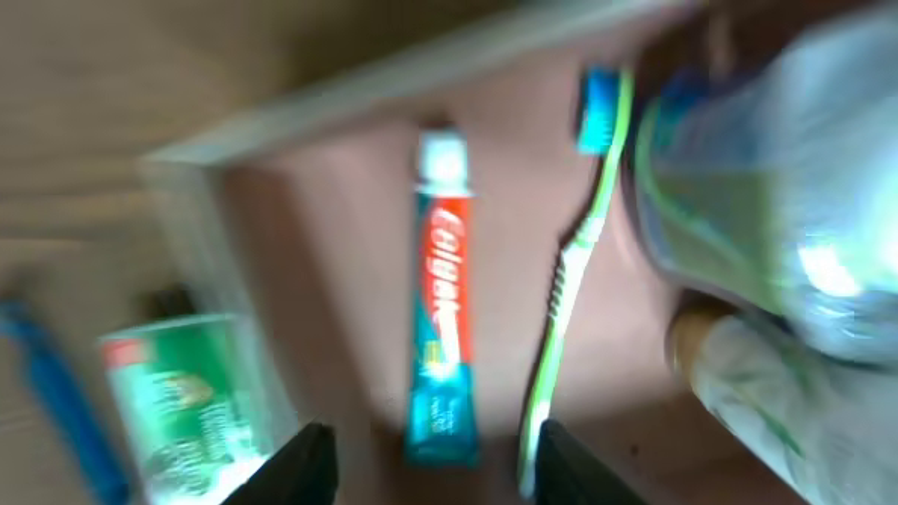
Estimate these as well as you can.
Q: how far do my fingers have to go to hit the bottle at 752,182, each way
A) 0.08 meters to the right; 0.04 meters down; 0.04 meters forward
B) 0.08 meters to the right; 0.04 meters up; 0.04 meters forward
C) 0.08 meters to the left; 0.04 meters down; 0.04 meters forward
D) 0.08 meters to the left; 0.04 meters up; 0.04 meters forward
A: B
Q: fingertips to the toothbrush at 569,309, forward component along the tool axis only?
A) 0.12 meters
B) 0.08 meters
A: A
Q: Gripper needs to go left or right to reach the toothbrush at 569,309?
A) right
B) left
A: A
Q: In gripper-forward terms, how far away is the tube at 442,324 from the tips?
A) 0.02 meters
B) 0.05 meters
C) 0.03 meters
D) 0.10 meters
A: D
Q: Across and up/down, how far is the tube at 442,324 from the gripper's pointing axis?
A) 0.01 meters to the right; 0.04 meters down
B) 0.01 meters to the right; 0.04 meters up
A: A
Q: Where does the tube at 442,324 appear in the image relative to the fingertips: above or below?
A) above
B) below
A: A
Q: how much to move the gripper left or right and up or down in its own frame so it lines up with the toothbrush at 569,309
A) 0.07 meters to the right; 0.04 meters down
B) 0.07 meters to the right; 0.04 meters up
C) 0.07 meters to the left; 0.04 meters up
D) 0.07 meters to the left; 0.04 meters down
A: A
